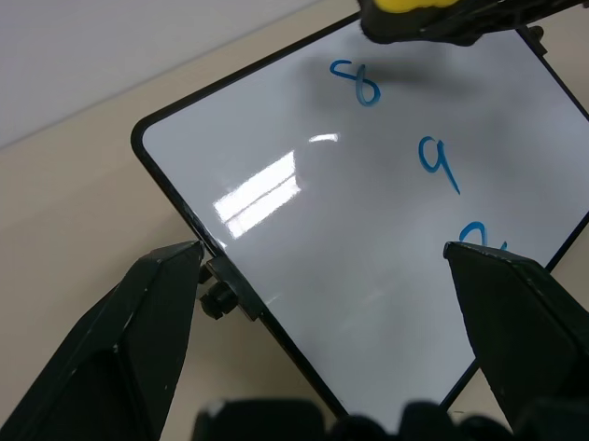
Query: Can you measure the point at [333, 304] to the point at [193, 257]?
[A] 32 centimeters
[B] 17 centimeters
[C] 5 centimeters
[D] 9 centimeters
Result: D
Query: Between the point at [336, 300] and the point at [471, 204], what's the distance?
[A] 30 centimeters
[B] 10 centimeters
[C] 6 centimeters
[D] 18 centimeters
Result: B
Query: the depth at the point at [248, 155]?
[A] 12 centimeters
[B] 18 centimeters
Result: B
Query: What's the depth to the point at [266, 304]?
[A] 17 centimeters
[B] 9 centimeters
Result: A
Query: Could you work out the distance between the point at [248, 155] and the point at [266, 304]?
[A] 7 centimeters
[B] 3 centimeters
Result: A
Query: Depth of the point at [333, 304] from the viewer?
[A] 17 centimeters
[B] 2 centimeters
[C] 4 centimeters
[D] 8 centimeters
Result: A
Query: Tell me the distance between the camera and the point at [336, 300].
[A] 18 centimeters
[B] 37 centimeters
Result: A
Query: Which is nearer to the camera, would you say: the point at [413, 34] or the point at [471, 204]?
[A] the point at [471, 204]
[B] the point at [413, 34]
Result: B
